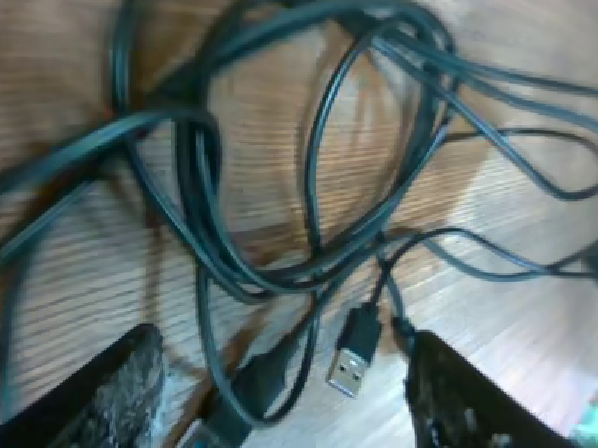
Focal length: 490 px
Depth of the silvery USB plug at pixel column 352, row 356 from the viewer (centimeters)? 18.6 cm
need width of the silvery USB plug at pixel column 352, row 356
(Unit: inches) 0.6 in
